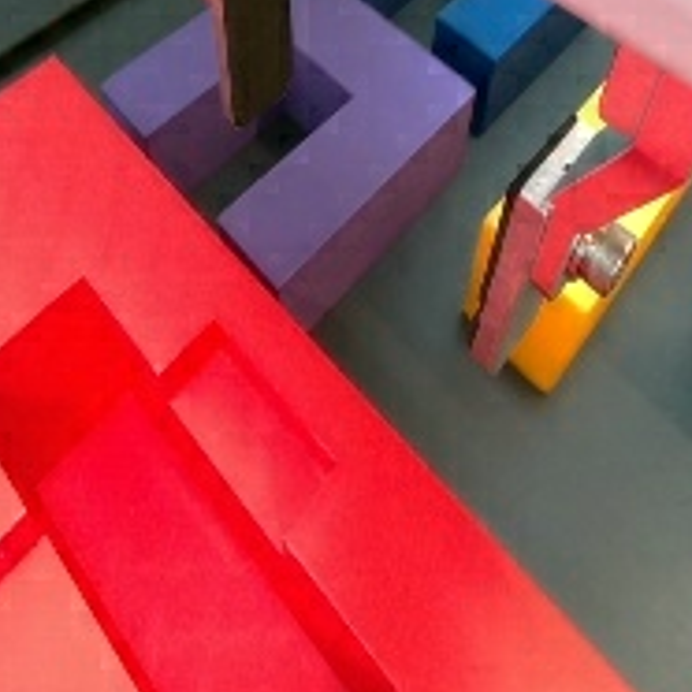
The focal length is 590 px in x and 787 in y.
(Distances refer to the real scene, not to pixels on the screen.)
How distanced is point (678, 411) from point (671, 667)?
0.210ft

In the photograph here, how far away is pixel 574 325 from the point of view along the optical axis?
0.566 feet

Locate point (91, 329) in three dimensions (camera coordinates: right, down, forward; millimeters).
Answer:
(-69, -3, 156)

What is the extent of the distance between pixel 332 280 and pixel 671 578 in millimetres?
124

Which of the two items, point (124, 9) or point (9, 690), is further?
point (124, 9)

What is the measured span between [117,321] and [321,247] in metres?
0.066

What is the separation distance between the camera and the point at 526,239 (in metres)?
0.111

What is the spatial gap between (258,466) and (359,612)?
36 mm

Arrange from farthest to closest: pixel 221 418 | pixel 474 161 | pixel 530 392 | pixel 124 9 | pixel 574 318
pixel 124 9, pixel 474 161, pixel 530 392, pixel 574 318, pixel 221 418

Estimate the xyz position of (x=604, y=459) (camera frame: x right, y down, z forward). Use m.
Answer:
(0.083, 0.027, 0.190)

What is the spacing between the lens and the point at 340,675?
0.149m

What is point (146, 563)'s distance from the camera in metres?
0.163

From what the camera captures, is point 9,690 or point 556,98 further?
point 556,98

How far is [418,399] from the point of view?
19.6 cm

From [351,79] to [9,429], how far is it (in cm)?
14.4

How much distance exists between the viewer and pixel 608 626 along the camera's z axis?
0.168 m

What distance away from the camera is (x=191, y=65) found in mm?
217

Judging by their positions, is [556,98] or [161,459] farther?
[556,98]

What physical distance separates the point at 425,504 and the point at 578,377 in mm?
101

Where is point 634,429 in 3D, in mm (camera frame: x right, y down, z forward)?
(95, 21, 194)

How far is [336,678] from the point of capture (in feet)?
0.503

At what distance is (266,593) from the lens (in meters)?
0.162

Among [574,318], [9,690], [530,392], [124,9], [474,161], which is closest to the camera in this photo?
[9,690]
